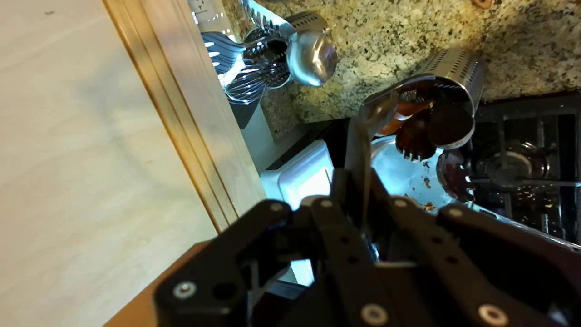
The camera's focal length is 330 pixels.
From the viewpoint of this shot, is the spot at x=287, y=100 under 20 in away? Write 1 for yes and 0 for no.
0

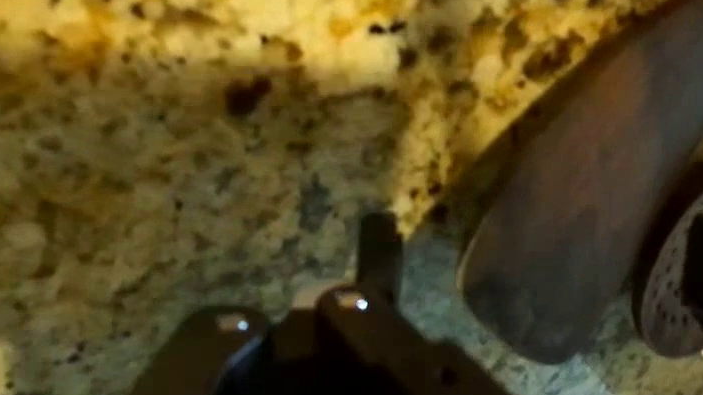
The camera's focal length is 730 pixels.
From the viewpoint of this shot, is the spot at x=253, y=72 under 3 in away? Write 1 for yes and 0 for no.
0

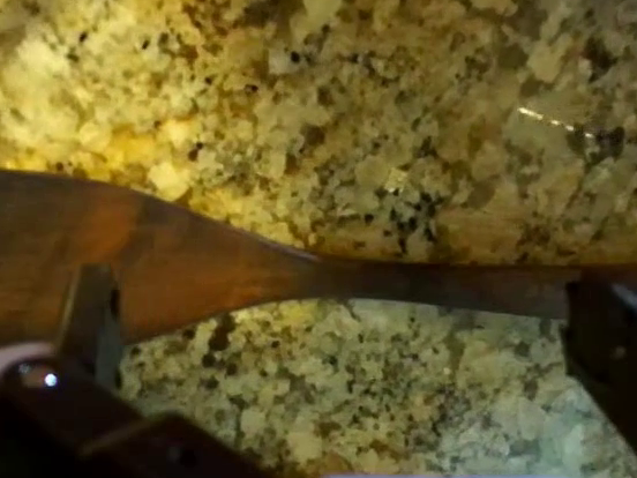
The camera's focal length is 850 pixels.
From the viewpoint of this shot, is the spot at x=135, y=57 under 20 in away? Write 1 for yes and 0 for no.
1

